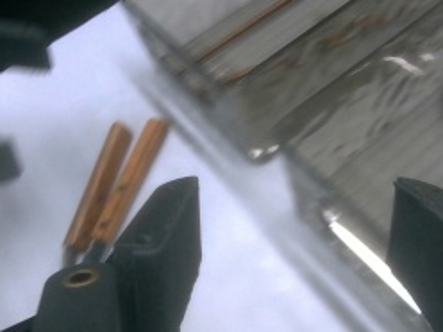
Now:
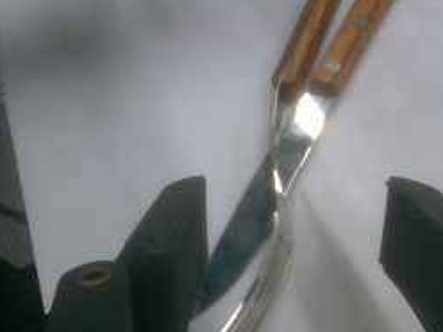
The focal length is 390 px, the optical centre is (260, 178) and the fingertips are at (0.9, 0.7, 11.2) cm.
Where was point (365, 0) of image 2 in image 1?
[126, 173]
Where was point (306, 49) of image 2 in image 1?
[84, 218]
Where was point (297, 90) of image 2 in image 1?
[83, 245]
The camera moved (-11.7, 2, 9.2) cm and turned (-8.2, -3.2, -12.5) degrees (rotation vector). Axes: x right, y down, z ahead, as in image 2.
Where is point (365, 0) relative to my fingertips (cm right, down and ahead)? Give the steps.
Same point in image 1: (126, 173)
Lens distortion: small
With the camera's turn undone = (126, 173) rotated by (8.2, 3.2, 12.5) degrees = (158, 91)
Parallax in x = 158 − 365 = -207 px
Pixels from centre = 158 − 260 = -102 px
Depth = (focal length × move right − pixels from centre × move ahead) ÷ parallax = (390 × (-11.7) − (-102) × 9.2) ÷ (-207) = (-4563 − (-938.4)) ÷ (-207) = -3624.6 ÷ (-207) = 17.5 cm
Right of the camera = (x − centre x) × depth ÷ focal length = (365 − 260) × 17.5 ÷ 390 = 4.7 cm
Down from the camera = (y − centre y) × depth ÷ focal length = (0 − 178) × 17.5 ÷ 390 = -8.0 cm
From the fingertips = (right, down, depth) − fingertips = (4.7, -8.0, 17.5) − (0.9, 0.7, 11.2) = (3.8, -8.7, 6.3) cm
Is that point where the fingertips would close? no
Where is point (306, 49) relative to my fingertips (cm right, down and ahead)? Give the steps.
Same point in image 1: (84, 218)
Lens distortion: small
With the camera's turn undone = (84, 218) rotated by (8.2, 3.2, 12.5) degrees = (111, 126)
Parallax in x = 111 − 306 = -195 px
Pixels from centre = 111 − 260 = -149 px
Depth = (focal length × move right − pixels from centre × move ahead) ÷ parallax = (390 × (-11.7) − (-149) × 9.2) ÷ (-195) = (-4563 − (-1370.8)) ÷ (-195) = -3192.2 ÷ (-195) = 16.4 cm
Right of the camera = (x − centre x) × depth ÷ focal length = (306 − 260) × 16.4 ÷ 390 = 1.9 cm
Down from the camera = (y − centre y) × depth ÷ focal length = (49 − 178) × 16.4 ÷ 390 = -5.4 cm
From the fingertips = (right, down, depth) − fingertips = (1.9, -5.4, 16.4) − (0.9, 0.7, 11.2) = (1.0, -6.1, 5.2) cm
Is that point where the fingertips would close? no
